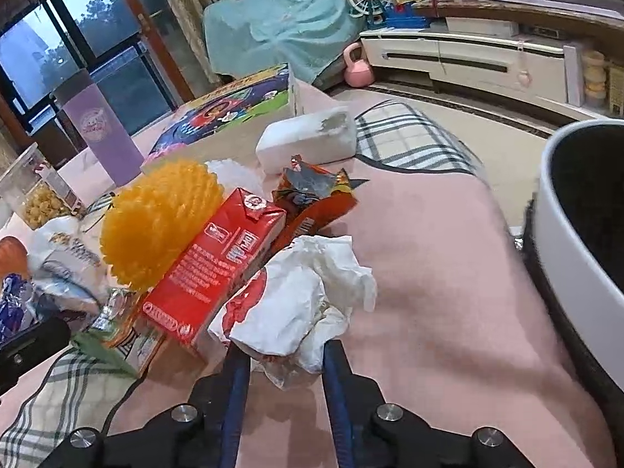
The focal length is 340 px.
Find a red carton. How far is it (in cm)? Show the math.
Location: (224, 253)
Edge pixels: (164, 330), (268, 202)
Apparent size = sqrt((268 - 164)^2 + (330 - 202)^2) = 165 px
Physical size: about 8.0 cm
Distance = focal length * physical size / apparent size = 340 * 8.0 / 165 = 16.5 cm
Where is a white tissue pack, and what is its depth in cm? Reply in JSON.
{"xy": [325, 136], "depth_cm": 24.8}
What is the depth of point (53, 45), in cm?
260.1
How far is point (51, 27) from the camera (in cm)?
245.4
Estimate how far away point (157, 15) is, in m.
2.031
